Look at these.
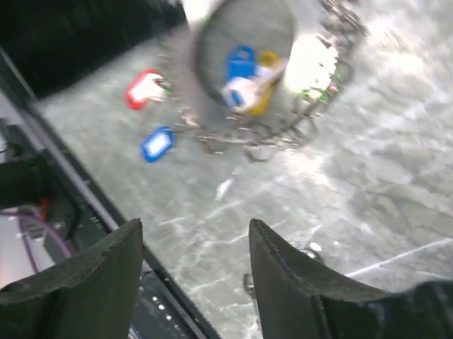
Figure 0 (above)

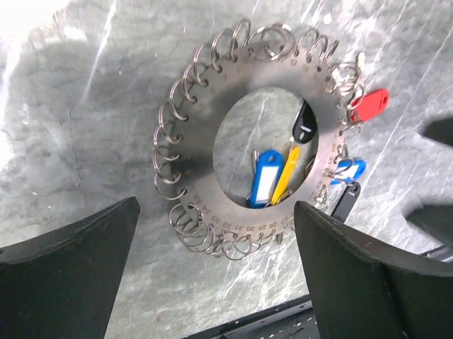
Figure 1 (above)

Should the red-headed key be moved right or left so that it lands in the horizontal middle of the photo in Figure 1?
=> Left.
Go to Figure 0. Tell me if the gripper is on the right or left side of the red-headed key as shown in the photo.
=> Right.
